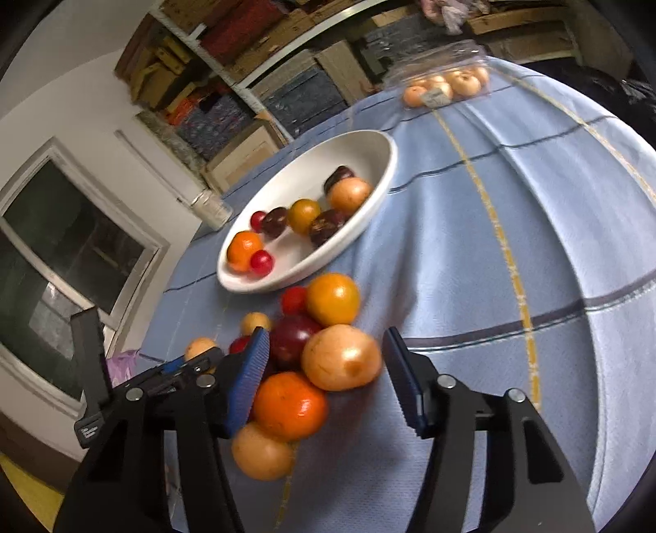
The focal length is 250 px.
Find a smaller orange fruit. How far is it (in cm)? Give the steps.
Location: (247, 243)
Endpoints: (231, 267), (255, 232)
Apparent size = √((255 − 231)² + (267 − 232)²) = 42 px
Real size ≈ 4.8 cm
Distance from the camera = focal length × real size / apparent size = 250 × 4.8 / 42 = 28.6 cm
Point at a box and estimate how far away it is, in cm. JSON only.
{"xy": [338, 60], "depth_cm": 93.0}
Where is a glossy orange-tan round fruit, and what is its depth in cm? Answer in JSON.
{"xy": [290, 408], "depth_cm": 12.5}
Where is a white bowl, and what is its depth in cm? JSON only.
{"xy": [365, 150], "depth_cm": 28.5}
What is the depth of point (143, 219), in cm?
118.3
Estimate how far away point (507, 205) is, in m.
0.145
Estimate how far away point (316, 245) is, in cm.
21.6
